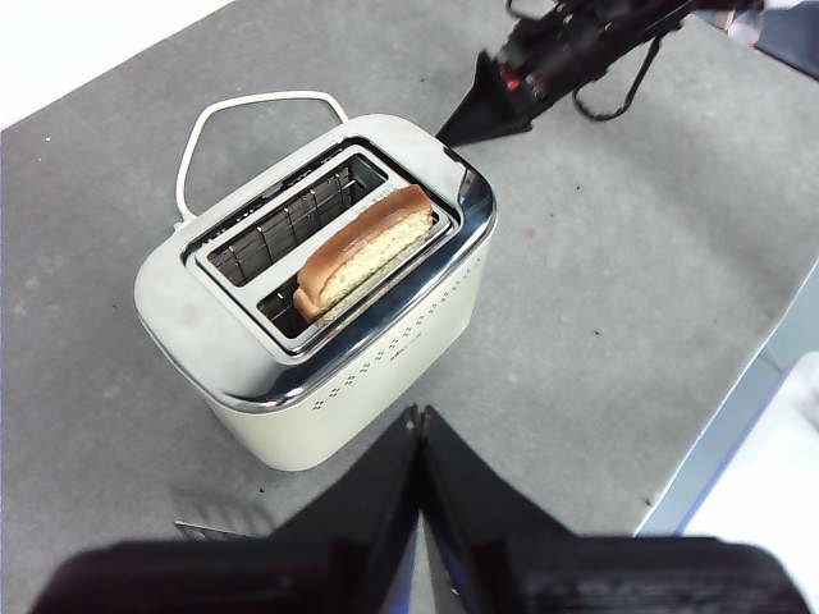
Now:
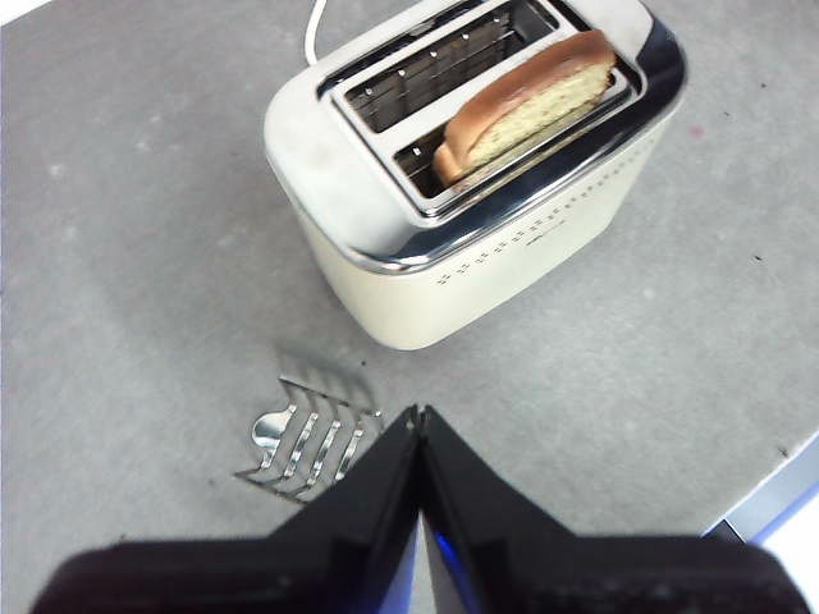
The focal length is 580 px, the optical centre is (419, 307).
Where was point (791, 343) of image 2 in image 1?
[637, 403]
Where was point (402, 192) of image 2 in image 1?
[268, 335]
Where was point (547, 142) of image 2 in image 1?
[392, 272]
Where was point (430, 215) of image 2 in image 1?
[296, 352]
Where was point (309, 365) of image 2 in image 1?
[206, 502]
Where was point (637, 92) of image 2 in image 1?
[458, 224]
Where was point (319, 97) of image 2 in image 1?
[184, 261]
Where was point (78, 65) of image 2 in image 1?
out of view
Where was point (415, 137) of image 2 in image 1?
[274, 287]
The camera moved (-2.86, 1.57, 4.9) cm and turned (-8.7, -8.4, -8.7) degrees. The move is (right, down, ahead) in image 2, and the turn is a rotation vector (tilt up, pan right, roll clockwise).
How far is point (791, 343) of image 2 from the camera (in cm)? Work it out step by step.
Same point in image 1: (637, 403)
Lens distortion: small
With the camera's turn undone = (637, 403) rotated by (8.7, 8.4, 8.7) degrees = (723, 358)
Shift in x = 723 - 791 = -68 px
Pixels from centre = 723 - 419 = 304 px
Depth = (focal length * move right - pixels from centre * move ahead) / shift = (580 * (-2.86) - 304 * 4.9) / (-68) = (-1658.8 - 1489.6) / (-68) = -3148.4 / (-68) = 46.3 cm
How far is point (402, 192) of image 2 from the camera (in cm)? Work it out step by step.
Same point in image 1: (268, 335)
Lens distortion: small
With the camera's turn undone = (268, 335) rotated by (8.7, 8.4, 8.7) degrees = (359, 231)
Shift in x = 359 - 402 = -43 px
Pixels from centre = 359 - 419 = -60 px
Depth = (focal length * move right - pixels from centre * move ahead) / shift = (580 * (-2.86) - (-60) * 4.9) / (-43) = (-1658.8 - (-294)) / (-43) = -1364.8 / (-43) = 31.7 cm
